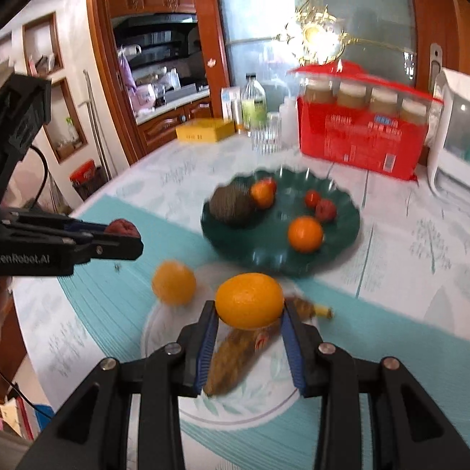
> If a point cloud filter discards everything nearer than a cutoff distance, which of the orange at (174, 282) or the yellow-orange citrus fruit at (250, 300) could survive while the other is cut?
the orange
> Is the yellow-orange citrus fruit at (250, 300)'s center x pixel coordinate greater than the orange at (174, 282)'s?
yes
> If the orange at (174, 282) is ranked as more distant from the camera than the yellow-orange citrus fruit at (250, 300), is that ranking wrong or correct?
correct
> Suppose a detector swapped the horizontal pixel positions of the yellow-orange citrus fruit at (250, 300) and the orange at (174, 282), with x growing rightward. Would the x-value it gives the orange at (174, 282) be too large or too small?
too large
